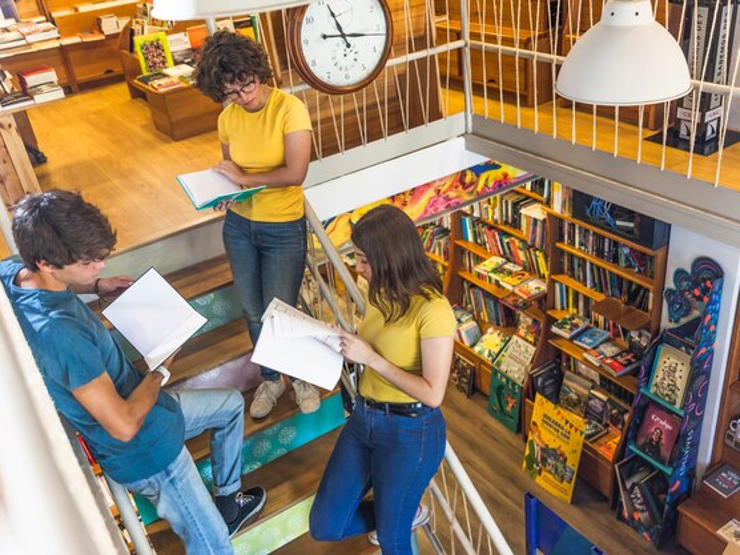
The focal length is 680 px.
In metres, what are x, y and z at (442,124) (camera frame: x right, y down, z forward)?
(0.45, -0.94, 4.17)

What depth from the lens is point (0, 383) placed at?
387 mm

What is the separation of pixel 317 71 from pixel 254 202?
1.14m

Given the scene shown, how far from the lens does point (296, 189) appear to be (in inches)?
101

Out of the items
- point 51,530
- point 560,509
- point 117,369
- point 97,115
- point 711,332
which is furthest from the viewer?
point 97,115

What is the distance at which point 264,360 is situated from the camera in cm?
200

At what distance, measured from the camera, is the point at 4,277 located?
5.65 ft

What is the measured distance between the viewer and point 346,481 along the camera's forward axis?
2272 mm

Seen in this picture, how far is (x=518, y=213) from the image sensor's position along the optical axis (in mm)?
5518

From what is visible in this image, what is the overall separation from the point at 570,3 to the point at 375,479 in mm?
3315

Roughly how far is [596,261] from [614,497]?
170cm

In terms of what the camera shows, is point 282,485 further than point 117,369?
Yes

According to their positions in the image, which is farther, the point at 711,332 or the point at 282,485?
the point at 711,332

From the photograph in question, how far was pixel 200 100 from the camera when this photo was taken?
5.13 m

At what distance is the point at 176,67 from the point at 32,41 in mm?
2205

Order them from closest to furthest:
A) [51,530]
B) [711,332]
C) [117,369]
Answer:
[51,530] → [117,369] → [711,332]

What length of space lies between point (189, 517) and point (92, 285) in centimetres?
78

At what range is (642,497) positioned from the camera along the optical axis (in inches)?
177

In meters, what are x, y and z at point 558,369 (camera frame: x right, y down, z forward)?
(1.50, 0.73, 5.39)

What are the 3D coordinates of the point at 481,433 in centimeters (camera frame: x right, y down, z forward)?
(94, 131, 572)

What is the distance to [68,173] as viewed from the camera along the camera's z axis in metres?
4.71

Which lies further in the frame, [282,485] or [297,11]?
[297,11]

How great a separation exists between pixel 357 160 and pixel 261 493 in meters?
2.02
